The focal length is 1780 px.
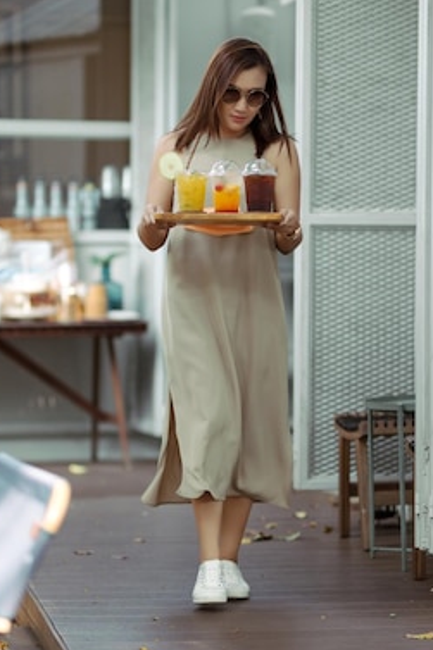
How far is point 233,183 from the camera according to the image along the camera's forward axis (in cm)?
582

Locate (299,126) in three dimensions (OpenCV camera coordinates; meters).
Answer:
(0.36, -0.87, 7.81)

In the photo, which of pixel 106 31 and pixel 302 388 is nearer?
pixel 302 388

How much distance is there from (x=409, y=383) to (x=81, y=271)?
336 cm

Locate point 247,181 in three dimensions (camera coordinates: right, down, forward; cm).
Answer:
(10, -47, 583)

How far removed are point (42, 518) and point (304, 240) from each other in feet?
12.9

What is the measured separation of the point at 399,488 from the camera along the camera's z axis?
7066mm

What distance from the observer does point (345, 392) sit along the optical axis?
7.80 meters

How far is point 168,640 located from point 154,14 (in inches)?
227

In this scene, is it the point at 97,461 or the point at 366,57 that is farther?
the point at 97,461

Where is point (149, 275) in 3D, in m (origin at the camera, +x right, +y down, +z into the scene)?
(-0.40, -0.30, 10.55)

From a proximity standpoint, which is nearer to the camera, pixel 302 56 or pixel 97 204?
pixel 302 56

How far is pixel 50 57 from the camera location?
418 inches

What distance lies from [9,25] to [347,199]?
3437 millimetres

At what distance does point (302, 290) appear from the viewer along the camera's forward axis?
7793mm

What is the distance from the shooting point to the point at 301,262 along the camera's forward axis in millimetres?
7818

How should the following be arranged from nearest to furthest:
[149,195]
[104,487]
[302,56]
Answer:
[149,195]
[302,56]
[104,487]

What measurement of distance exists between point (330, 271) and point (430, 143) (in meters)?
1.81

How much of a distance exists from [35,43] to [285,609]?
5.47 meters

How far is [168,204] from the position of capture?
6.04 meters

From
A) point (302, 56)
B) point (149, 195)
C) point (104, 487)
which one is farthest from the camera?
point (104, 487)

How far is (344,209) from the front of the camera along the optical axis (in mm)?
7823

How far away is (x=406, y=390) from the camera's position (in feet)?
25.7
